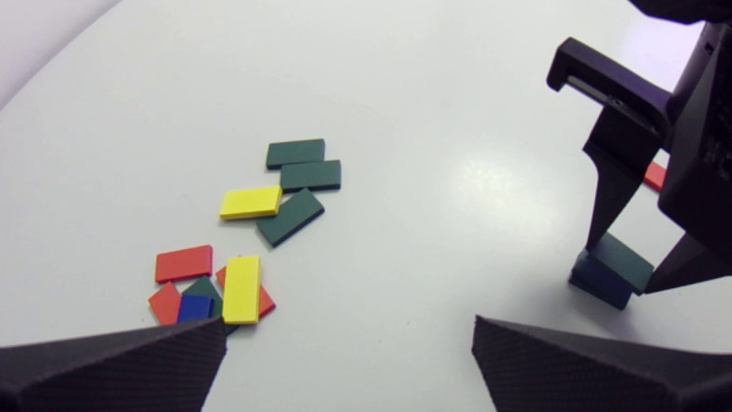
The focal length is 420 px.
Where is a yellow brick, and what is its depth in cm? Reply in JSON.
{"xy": [251, 202], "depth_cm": 27.7}
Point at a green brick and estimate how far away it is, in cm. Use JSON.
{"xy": [292, 151], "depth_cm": 30.1}
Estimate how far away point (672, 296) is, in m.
0.210
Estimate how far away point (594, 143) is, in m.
0.156
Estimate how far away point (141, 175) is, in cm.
32.0
